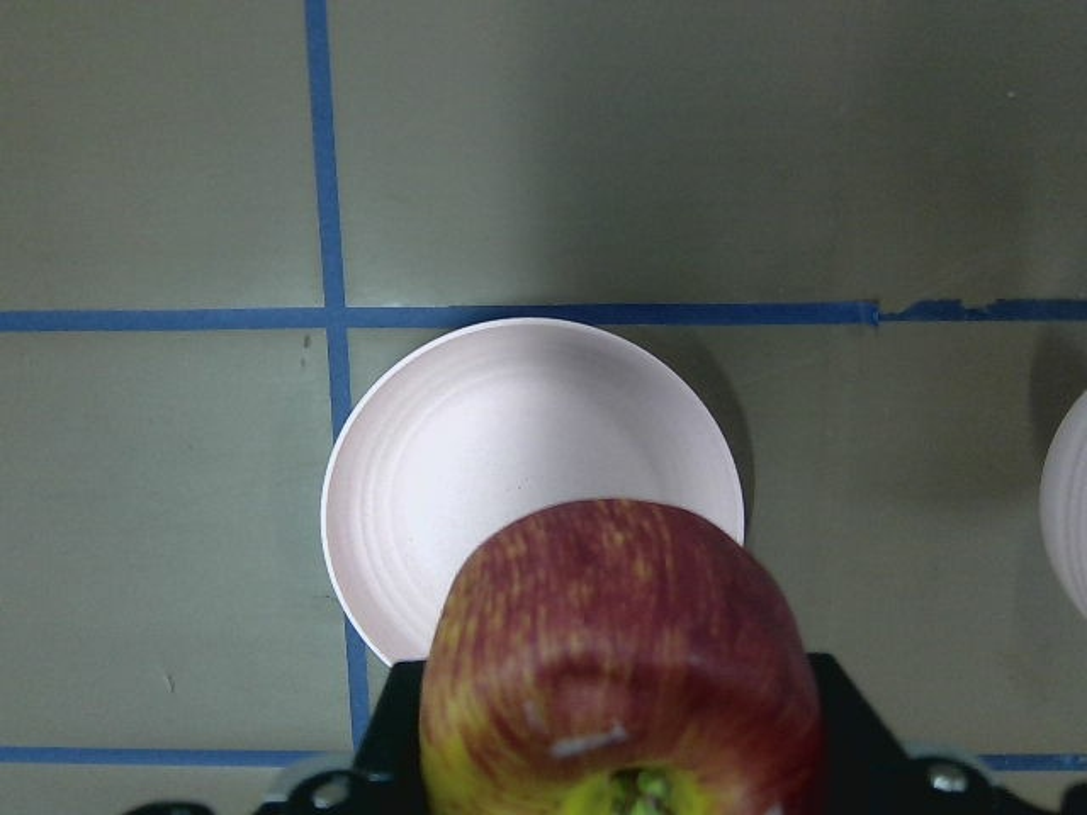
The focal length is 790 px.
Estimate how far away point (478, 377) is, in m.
0.380
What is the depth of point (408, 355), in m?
0.359
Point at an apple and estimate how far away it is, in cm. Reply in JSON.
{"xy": [617, 671], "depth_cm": 11.5}
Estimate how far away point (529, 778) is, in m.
0.114
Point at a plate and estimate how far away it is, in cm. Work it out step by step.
Position in the image: (506, 420)
Endpoints: (323, 537), (699, 398)
Apparent span = √((699 - 323)² + (537 - 398)²) = 401 px
Real span ≈ 19.0 cm
Depth = focal length × real span / apparent span = 790 × 19.0 / 401 = 37.4 cm
